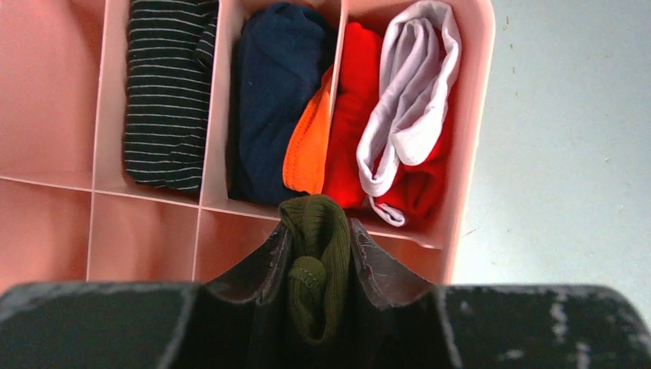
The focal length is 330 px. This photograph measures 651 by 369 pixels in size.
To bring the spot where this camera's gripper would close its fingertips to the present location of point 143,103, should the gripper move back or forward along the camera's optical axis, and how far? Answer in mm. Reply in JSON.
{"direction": "forward", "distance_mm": 25}

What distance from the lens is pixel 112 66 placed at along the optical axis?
0.550ft

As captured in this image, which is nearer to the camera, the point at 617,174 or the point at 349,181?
the point at 349,181

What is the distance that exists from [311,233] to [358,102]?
73 millimetres

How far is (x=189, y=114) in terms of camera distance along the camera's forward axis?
17.3cm

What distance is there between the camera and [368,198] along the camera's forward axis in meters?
0.166

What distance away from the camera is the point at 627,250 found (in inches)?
8.37

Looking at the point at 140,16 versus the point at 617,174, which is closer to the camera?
the point at 140,16

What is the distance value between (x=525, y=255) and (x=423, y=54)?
0.507 ft

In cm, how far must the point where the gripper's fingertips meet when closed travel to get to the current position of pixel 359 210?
2.9

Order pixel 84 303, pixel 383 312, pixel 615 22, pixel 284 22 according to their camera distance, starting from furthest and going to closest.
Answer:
pixel 615 22
pixel 284 22
pixel 383 312
pixel 84 303

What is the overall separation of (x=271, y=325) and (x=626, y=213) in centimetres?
24.8

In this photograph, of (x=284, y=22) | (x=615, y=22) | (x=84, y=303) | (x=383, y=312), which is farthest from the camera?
(x=615, y=22)

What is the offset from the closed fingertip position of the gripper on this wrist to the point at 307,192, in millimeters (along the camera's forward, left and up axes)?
(10, 8, 15)

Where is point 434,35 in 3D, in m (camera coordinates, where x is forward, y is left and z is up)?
(0.150, -0.049, 0.068)

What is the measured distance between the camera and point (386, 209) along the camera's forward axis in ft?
0.520

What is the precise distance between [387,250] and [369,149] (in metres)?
0.056

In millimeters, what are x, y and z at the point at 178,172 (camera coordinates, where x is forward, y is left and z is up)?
(173, 78, 6)

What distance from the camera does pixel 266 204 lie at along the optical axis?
0.589 feet

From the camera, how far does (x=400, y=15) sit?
15.4 cm

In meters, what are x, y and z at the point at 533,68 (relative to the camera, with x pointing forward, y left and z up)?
(0.210, -0.132, 0.074)

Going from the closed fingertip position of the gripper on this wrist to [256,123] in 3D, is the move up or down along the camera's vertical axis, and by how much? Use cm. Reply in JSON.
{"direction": "up", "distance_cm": 4.9}

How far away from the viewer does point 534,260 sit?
0.218m

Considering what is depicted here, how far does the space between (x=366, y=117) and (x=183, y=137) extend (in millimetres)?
96

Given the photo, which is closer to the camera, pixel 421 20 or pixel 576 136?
pixel 421 20

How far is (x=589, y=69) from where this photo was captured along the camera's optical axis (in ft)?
0.679
